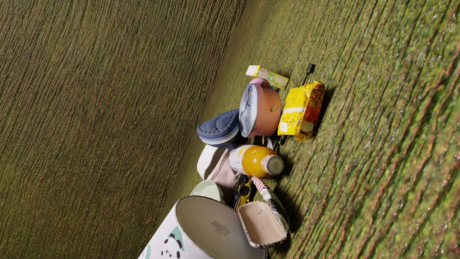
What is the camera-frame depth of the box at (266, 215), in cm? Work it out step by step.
Opposite edges: (251, 177), (279, 244)
Physical size parallel to the image plane ≈ 12.8 cm
Size in the image = √((279 − 251)² + (244 − 177)²) = 73 px
Focal length ≈ 330 px
Distance from the camera = focal length × physical size / size in the image = 330 × 12.8 / 73 = 57.9 cm
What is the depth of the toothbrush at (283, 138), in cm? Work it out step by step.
Opposite edges: (313, 63), (279, 144)
Physical size parallel to the image plane ≈ 18.7 cm
Size in the image = √((313 − 279)² + (144 − 63)²) = 88 px
Distance from the camera = focal length × physical size / size in the image = 330 × 18.7 / 88 = 70.1 cm
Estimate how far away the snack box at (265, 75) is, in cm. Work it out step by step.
Opposite edges: (247, 68), (287, 84)
Physical size parallel to the image plane ≈ 11.4 cm
Size in the image = √((287 − 247)² + (84 − 68)²) = 43 px
Distance from the camera = focal length × physical size / size in the image = 330 × 11.4 / 43 = 87.5 cm
